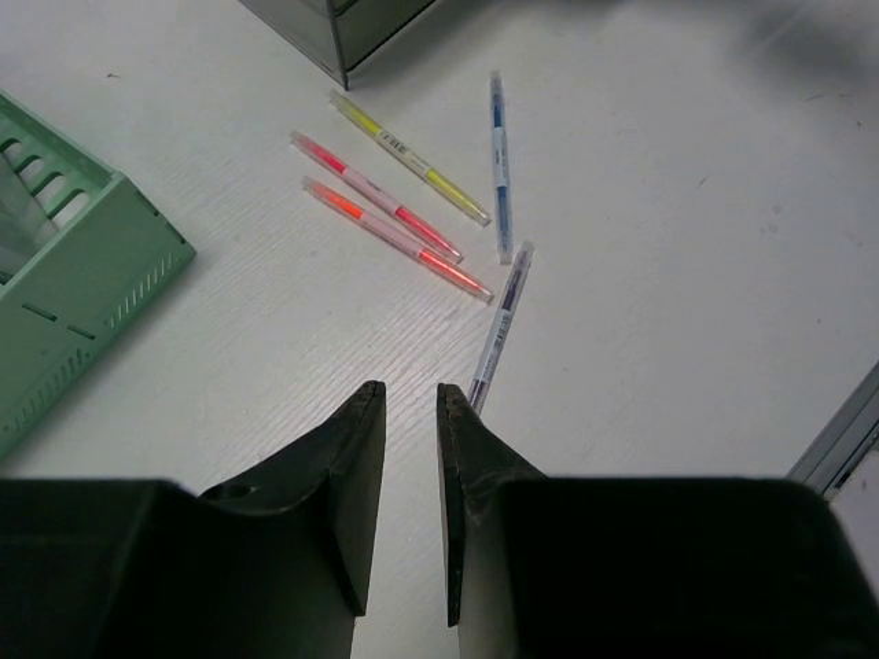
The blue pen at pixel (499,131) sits 11.4 inches from the gripper's fingertips.
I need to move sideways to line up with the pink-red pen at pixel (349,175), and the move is 2.0 inches left.
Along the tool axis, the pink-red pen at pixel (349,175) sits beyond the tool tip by 9.4 inches.
